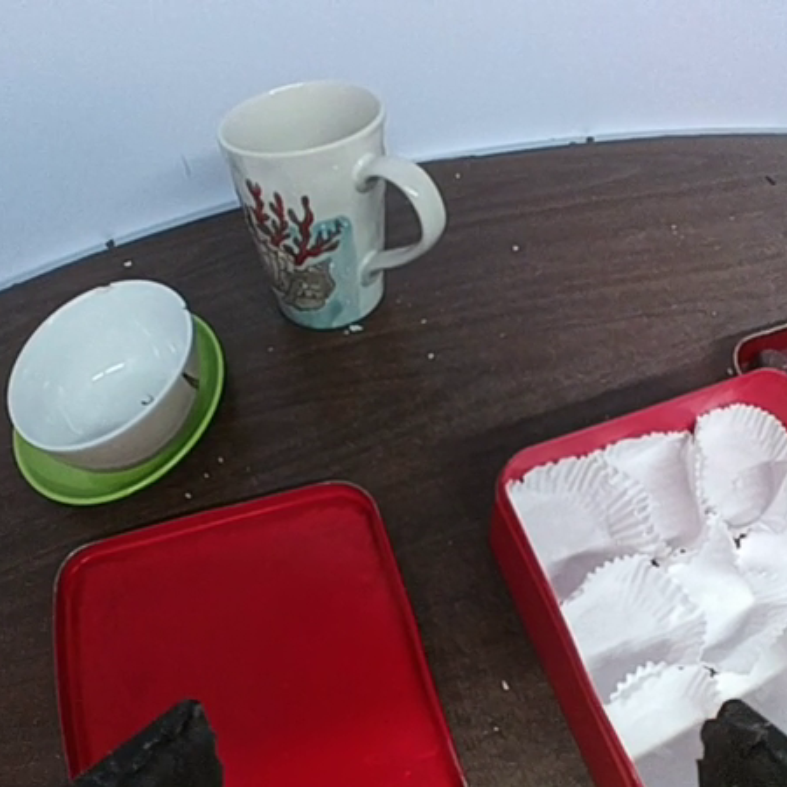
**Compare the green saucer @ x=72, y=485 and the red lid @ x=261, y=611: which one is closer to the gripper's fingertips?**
The red lid.

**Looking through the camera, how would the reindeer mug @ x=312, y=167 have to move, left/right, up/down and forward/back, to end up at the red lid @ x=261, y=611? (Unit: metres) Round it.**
0.03 m left, 0.22 m down, 0.01 m forward.

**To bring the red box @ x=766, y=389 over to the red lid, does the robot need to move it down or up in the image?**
Down.

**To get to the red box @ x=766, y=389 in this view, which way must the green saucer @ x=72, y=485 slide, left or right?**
Right.

